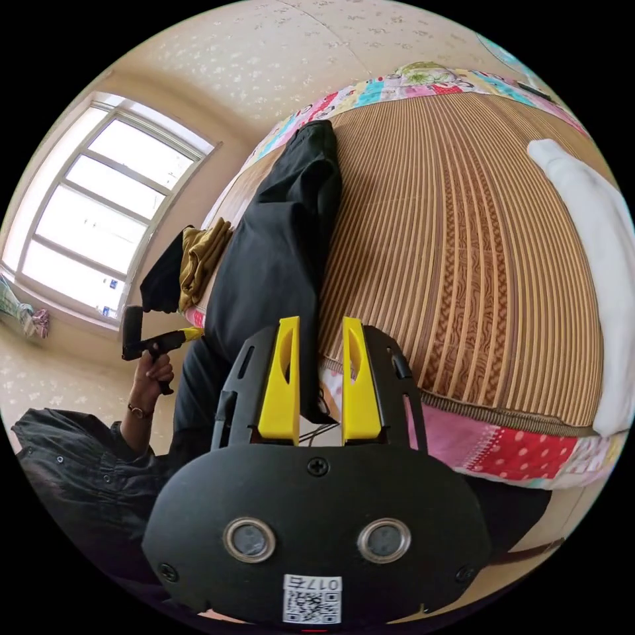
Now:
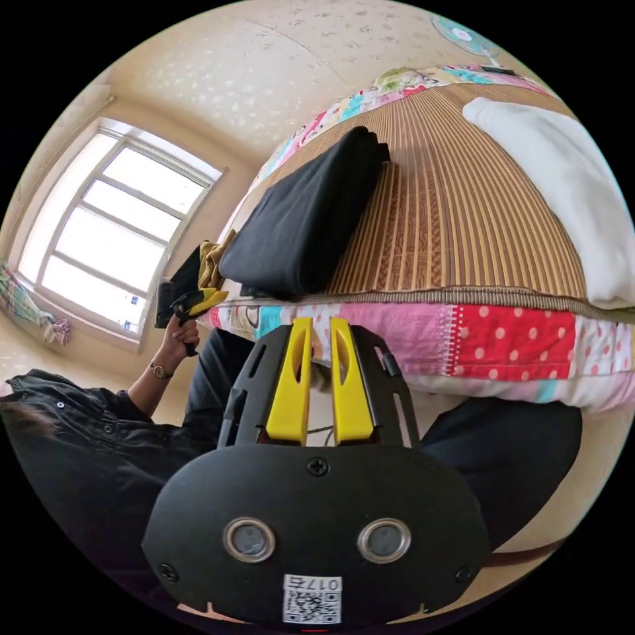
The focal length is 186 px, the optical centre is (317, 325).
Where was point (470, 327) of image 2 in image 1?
[502, 446]
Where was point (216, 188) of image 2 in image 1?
[206, 163]
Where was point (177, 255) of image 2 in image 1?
[160, 235]
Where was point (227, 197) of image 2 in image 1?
[218, 173]
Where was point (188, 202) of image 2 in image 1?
[175, 176]
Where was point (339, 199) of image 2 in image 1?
moved
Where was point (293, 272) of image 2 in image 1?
moved
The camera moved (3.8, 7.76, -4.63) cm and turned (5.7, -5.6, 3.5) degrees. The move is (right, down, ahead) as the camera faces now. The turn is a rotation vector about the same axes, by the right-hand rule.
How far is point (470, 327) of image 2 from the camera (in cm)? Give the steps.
In image 1: (502, 446)
Lens distortion: too large to triangulate
Estimated depth ≈ 9.9 cm
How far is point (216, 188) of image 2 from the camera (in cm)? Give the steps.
In image 1: (206, 163)
Lens distortion: too large to triangulate
Estimated depth ≈ 129.3 cm
